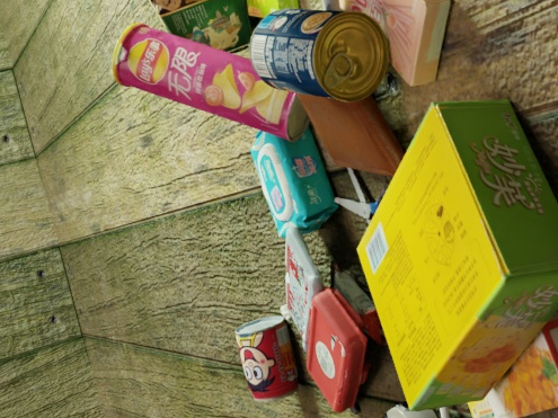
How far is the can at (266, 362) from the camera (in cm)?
132.2
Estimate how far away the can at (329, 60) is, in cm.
89.4
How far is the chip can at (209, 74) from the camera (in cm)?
108.9
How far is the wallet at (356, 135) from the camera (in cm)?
96.9
